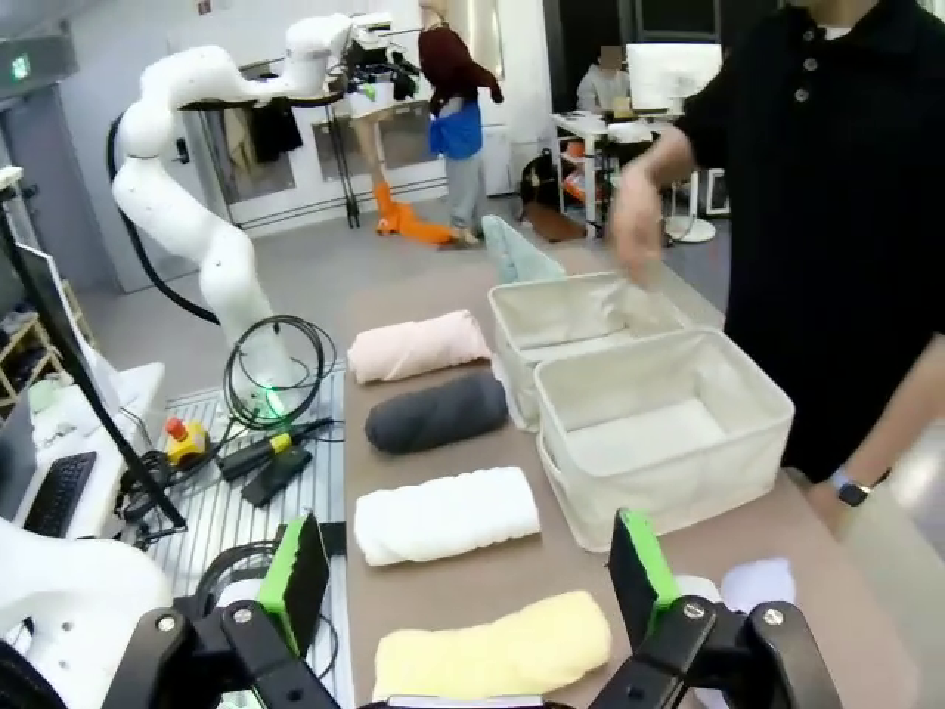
> is the pink towel @ (402, 350) thinner than 3 in across
Nope
> what is distance of the yellow roll @ (536, 650) to the camera
17.9 in
> How much jaw opening does the white roll @ (440, 517) require?
3.8 in
> I'd like to know which is nearer the camera: the pink towel @ (402, 350) or the white roll @ (440, 517).
The white roll
